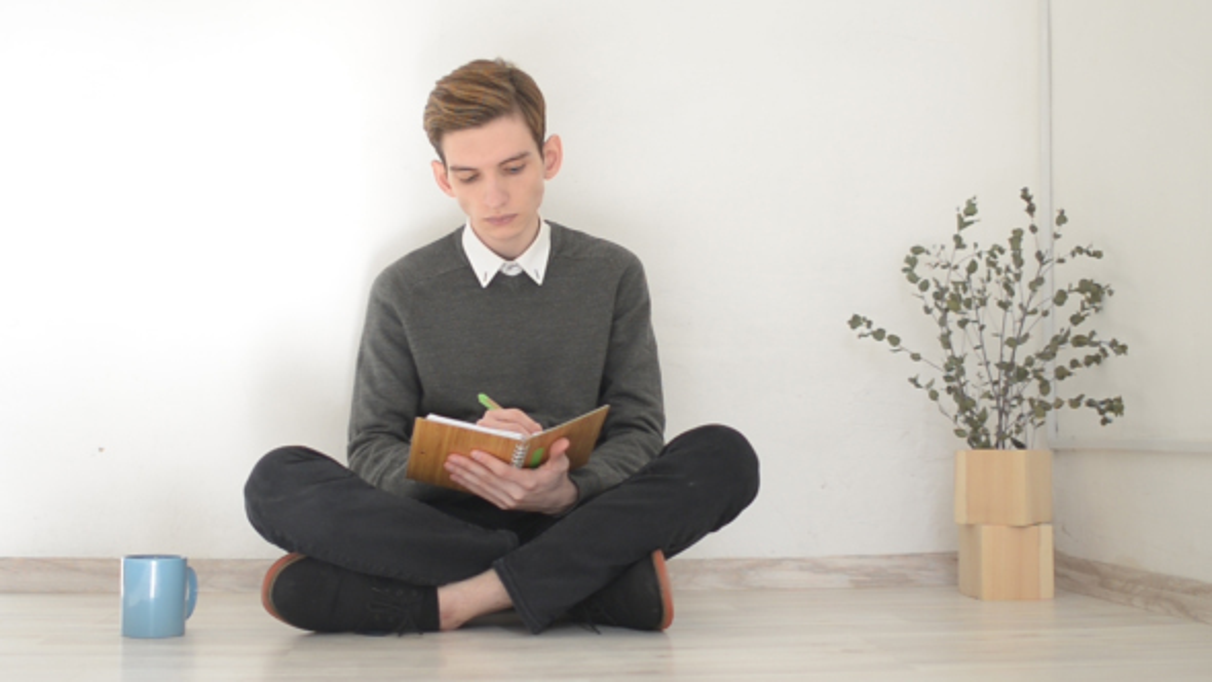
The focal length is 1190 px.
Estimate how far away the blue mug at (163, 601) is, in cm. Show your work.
Endpoints: (159, 554), (159, 638)
Actual size ≈ 12.4 cm
Apparent size = 638 − 554 = 84 px
Distance from the camera = focal length × actual size / apparent size = 1190 × 12.4 / 84 = 175.7 cm
